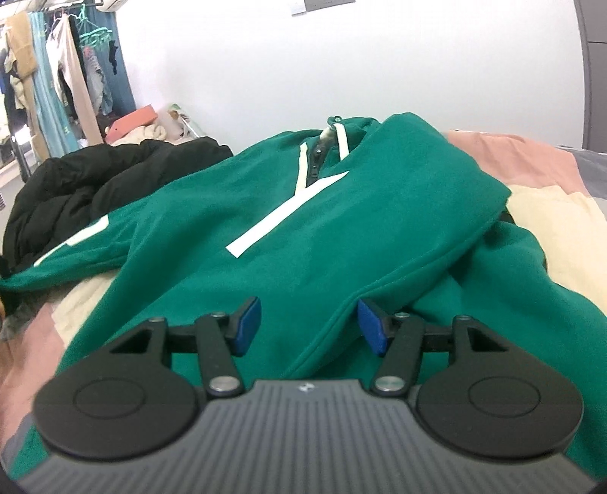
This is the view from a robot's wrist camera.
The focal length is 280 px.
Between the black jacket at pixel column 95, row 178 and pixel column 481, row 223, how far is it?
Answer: roughly 0.76m
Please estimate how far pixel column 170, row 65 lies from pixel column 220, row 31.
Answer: Just about 0.44m.
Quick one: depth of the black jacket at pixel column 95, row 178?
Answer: Close to 0.54m.
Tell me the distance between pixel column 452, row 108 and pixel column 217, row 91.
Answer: About 1.30m apart.
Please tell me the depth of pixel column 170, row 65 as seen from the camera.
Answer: 1.43m, roughly.
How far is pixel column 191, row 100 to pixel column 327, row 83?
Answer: About 0.89m, straight-line.
